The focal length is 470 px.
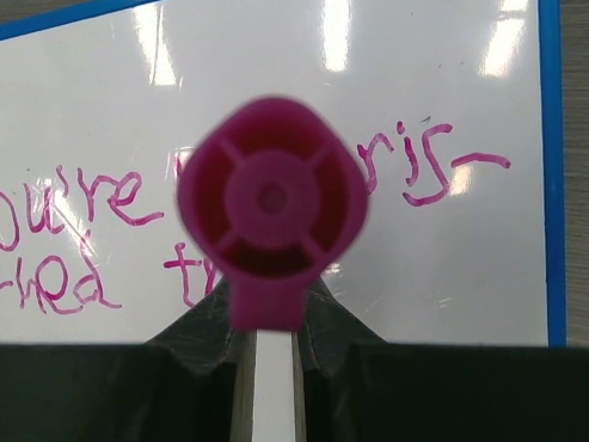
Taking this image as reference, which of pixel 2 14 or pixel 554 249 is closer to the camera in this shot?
pixel 554 249

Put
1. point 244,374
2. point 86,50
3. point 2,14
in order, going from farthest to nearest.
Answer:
1. point 2,14
2. point 86,50
3. point 244,374

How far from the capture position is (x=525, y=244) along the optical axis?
0.166m

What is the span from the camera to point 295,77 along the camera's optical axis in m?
0.165

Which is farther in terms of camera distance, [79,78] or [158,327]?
[158,327]

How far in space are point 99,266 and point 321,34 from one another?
0.140 metres

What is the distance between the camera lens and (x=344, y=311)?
100 mm

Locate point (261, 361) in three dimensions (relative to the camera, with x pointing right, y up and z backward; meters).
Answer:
(-0.015, -0.062, -0.208)

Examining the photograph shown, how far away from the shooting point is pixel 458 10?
147 mm

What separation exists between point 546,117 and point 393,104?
1.91 inches

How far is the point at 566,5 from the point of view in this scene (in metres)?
0.275

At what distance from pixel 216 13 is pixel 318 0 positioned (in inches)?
1.44

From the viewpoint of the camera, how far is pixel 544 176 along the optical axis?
0.512 feet

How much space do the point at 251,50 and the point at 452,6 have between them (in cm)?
6.8

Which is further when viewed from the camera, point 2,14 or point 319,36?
point 2,14

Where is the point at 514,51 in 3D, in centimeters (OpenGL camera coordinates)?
(6.9, 5.3, -14.7)

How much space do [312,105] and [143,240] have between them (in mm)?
94

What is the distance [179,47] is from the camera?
6.70 inches

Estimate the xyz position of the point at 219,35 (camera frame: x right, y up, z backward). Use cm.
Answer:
(-2.7, 6.7, -16.6)

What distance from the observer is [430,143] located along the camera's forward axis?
0.532 ft

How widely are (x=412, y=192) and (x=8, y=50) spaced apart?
0.171 m

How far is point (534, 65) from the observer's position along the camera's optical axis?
0.147 metres

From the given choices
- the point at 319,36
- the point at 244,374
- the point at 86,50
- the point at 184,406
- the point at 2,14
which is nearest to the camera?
the point at 184,406
